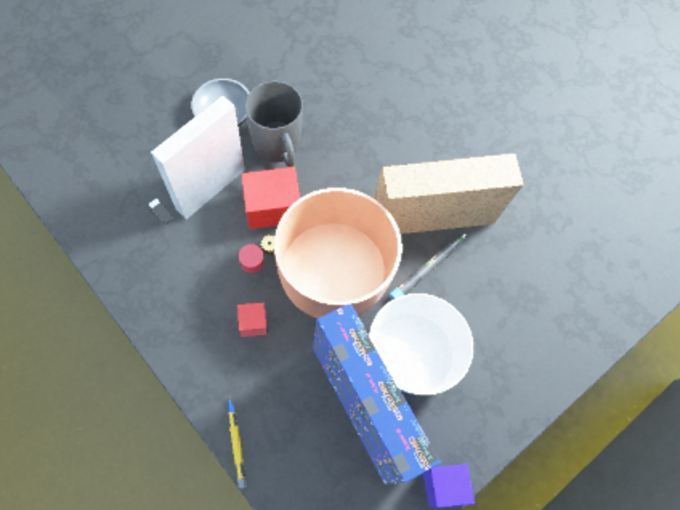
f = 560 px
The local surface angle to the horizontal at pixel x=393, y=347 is 0 degrees.
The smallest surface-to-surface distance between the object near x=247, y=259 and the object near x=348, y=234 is 0.022 m.
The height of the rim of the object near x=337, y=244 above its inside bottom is 0.088 m.
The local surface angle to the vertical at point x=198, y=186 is 0 degrees.
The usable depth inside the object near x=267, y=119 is 0.087 m.
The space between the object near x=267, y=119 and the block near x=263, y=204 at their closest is 0.011 m.
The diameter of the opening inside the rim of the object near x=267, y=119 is 0.076 m.
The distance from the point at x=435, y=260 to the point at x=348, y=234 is 0.126 m.
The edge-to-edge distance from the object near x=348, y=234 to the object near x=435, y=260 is 0.009 m.
